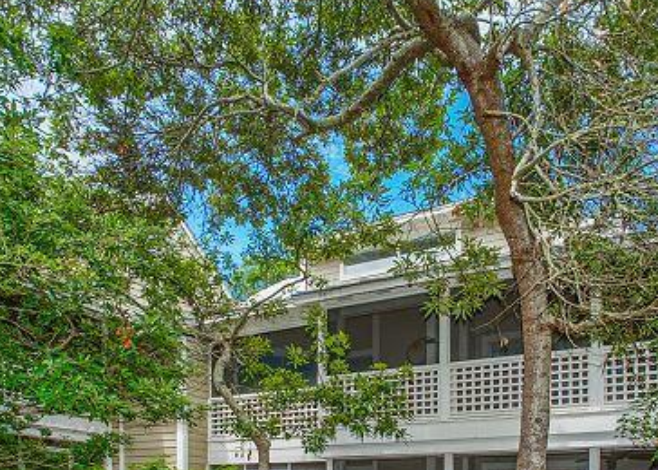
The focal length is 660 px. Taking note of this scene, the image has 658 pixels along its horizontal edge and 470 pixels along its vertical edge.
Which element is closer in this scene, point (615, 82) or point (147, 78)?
point (615, 82)

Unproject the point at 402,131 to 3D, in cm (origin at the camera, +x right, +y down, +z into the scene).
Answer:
(121, -169, 1093)

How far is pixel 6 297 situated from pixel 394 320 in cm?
940

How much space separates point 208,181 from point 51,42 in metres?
3.93

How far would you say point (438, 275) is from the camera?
9893 millimetres

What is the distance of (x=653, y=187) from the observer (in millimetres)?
5347

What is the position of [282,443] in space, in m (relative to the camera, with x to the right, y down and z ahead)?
(-0.98, 4.48, 14.05)

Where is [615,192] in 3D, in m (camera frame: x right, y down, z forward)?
(2.37, -0.35, 5.36)

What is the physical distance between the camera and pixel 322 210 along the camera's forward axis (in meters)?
10.5

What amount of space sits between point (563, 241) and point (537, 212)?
23.8 inches

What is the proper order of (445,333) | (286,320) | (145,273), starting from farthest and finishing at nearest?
1. (286,320)
2. (445,333)
3. (145,273)

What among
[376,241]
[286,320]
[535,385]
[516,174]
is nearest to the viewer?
[516,174]

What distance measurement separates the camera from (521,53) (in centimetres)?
764

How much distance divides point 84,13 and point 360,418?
21.9ft

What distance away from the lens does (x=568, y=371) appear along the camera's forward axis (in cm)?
1061

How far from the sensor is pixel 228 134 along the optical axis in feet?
35.7

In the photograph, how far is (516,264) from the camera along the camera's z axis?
768cm

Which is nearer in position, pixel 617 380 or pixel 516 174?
pixel 516 174

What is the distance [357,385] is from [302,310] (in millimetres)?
4235

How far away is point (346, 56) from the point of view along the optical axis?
10.3 metres

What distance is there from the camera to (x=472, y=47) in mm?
8007

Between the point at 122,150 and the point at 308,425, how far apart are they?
5604 millimetres

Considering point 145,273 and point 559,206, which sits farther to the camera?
point 145,273
